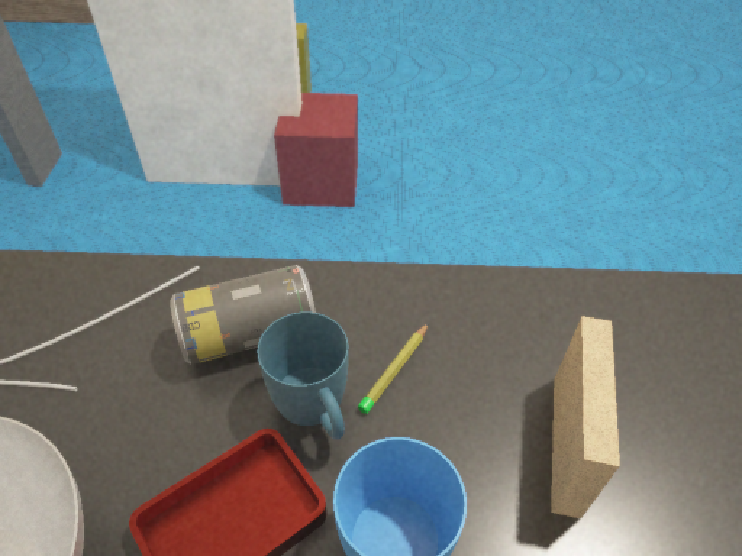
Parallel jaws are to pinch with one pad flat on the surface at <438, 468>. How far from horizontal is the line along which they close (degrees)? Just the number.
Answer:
2
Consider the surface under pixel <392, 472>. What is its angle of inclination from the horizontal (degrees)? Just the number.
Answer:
81
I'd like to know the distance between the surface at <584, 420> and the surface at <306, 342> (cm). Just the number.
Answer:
24
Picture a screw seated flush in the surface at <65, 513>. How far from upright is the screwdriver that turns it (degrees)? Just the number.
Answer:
57
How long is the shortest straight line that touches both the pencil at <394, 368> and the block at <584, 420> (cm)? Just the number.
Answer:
13
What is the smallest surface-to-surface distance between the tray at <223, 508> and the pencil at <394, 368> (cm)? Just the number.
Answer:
7
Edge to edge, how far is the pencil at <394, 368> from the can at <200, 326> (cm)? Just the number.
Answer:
8
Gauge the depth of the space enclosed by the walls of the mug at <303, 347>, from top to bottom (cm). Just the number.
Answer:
7
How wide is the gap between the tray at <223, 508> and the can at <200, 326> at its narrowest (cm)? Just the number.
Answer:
8
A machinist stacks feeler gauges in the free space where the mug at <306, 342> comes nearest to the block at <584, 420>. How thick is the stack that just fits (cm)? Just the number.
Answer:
17
